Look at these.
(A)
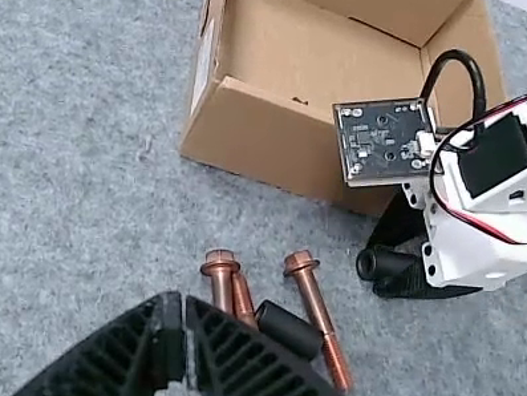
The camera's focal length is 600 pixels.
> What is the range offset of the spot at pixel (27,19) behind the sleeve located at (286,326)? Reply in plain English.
How much farther the spot at pixel (27,19) is than the sleeve located at (286,326) from the camera: 69 millimetres.
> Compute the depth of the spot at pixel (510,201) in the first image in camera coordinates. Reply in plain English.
Relative to the camera, the spot at pixel (510,201) in the first image sits at a depth of 268 millimetres.
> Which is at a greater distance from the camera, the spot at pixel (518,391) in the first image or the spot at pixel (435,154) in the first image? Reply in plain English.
Between the spot at pixel (518,391) in the first image and the spot at pixel (435,154) in the first image, the one lying at greater depth is the spot at pixel (518,391) in the first image.
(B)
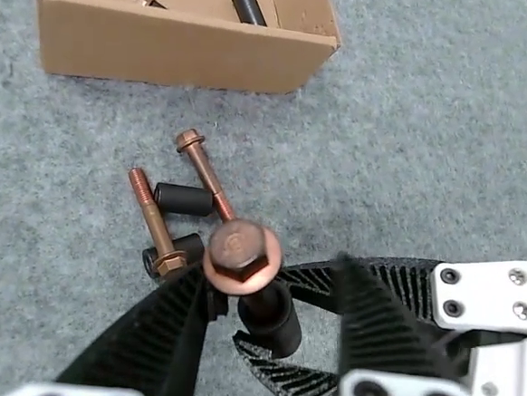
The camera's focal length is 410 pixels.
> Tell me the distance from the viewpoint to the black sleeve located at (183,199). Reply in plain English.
From the look of it, the black sleeve located at (183,199) is 245 millimetres from the camera.
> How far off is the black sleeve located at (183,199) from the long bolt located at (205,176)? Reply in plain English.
The distance separating the long bolt located at (205,176) and the black sleeve located at (183,199) is roughly 26 millimetres.
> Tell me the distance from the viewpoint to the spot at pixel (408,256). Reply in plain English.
The distance between the lens and the spot at pixel (408,256) is 323 millimetres.
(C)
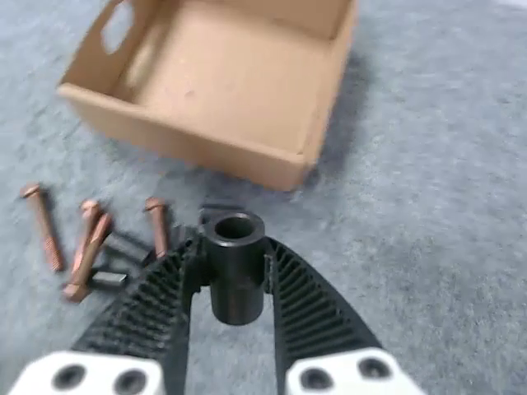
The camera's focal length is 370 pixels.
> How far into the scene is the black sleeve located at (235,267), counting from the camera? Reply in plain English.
The depth of the black sleeve located at (235,267) is 124 millimetres.
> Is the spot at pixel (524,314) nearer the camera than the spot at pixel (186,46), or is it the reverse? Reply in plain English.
Between the spot at pixel (186,46) and the spot at pixel (524,314), the nearer to the camera turns out to be the spot at pixel (524,314).
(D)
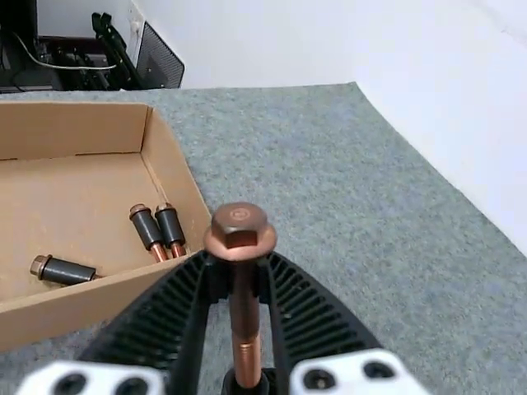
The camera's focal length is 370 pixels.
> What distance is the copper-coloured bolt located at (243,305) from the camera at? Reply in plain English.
The z-distance from the camera to the copper-coloured bolt located at (243,305) is 127 millimetres.
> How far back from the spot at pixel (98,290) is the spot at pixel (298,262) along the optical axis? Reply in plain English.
Measured from the camera, the spot at pixel (298,262) sits behind the spot at pixel (98,290) by 143 millimetres.
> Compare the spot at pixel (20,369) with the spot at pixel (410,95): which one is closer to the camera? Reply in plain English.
The spot at pixel (20,369) and the spot at pixel (410,95) differ in depth, and the closer of them is the spot at pixel (20,369).
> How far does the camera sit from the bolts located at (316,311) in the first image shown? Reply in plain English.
The bolts located at (316,311) in the first image shown lies at roughly 314 millimetres from the camera.
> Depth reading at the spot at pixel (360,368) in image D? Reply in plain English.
Along the camera's viewing axis, the spot at pixel (360,368) in image D is 75 millimetres out.
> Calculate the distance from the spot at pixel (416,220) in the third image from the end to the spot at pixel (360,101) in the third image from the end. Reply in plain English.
A string stretched from the spot at pixel (416,220) in the third image from the end to the spot at pixel (360,101) in the third image from the end would measure 113 millimetres.
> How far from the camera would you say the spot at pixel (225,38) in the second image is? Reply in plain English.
The z-distance from the camera to the spot at pixel (225,38) in the second image is 248 millimetres.
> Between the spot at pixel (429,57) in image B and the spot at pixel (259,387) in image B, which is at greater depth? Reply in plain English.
Of the spot at pixel (429,57) in image B and the spot at pixel (259,387) in image B, the more remote from the camera is the spot at pixel (429,57) in image B.
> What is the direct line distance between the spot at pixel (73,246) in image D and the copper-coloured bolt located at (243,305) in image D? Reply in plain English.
The spot at pixel (73,246) in image D and the copper-coloured bolt located at (243,305) in image D are 278 millimetres apart.
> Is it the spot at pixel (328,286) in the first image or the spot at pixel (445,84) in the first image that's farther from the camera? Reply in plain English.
Comparing the spot at pixel (328,286) in the first image with the spot at pixel (445,84) in the first image, the object at greater depth is the spot at pixel (445,84) in the first image.
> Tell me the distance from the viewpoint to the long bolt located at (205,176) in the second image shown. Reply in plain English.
The z-distance from the camera to the long bolt located at (205,176) in the second image shown is 263 millimetres.
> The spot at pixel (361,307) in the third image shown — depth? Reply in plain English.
Relative to the camera, the spot at pixel (361,307) in the third image shown sits at a depth of 294 millimetres.
